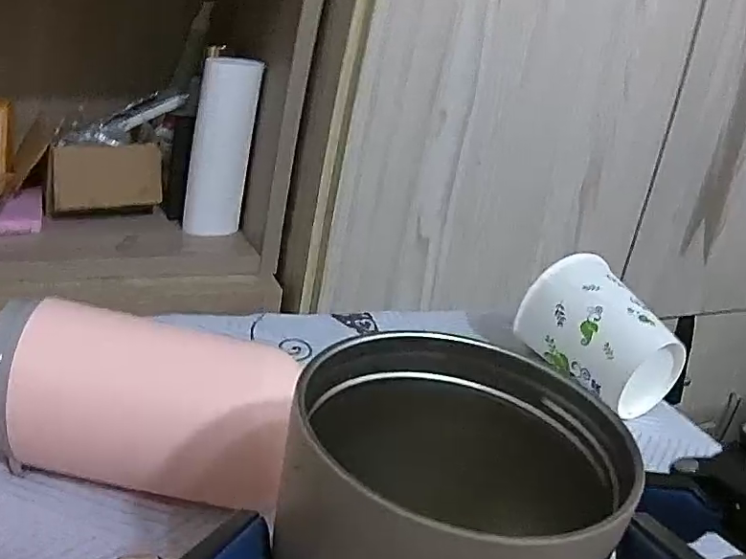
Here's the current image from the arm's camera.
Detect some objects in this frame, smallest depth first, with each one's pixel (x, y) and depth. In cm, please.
white paper cup: [578, 317]; 38.3 cm
small cardboard box: [82, 178]; 64.0 cm
white cylinder: [224, 124]; 64.5 cm

